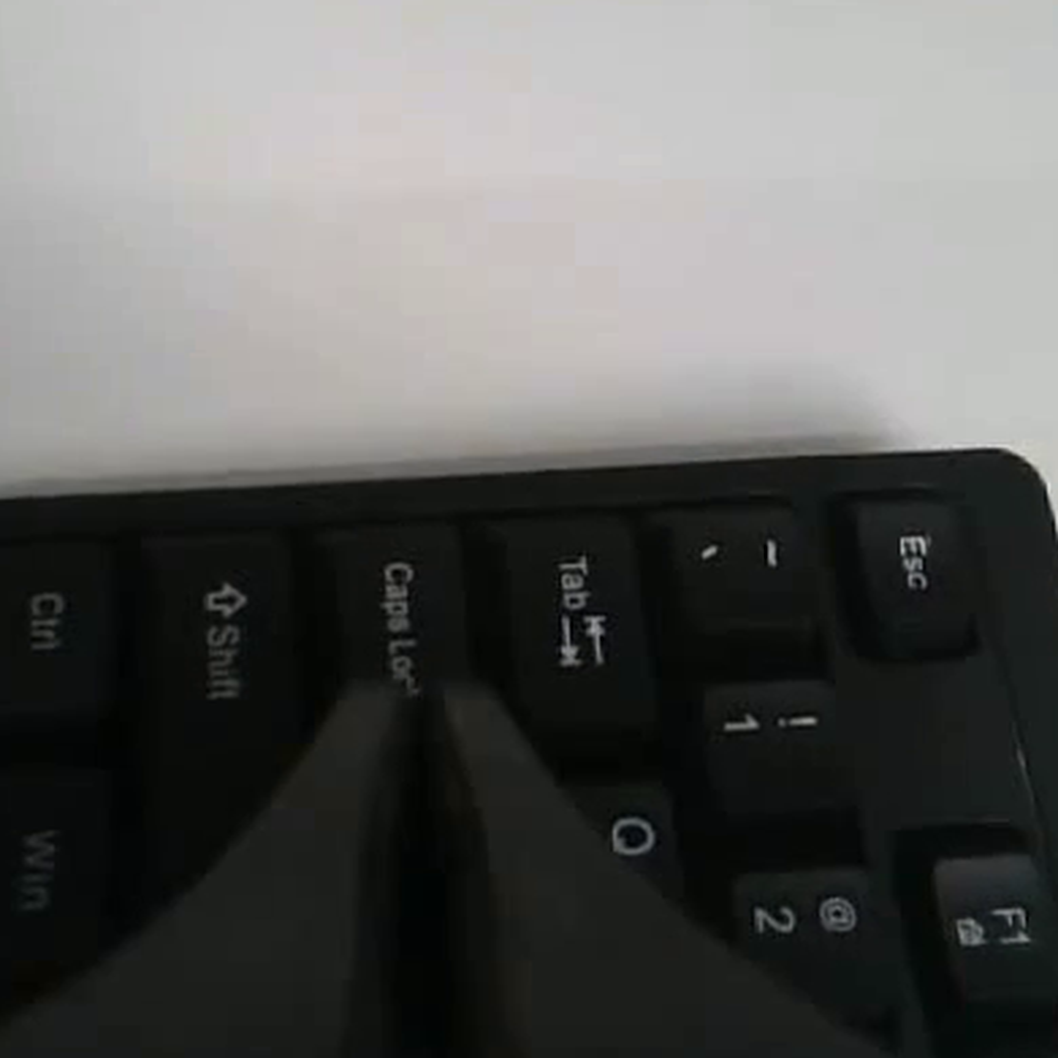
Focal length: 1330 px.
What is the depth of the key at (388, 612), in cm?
14.0
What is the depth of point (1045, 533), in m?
0.15
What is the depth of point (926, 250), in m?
0.19
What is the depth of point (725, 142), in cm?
19.1
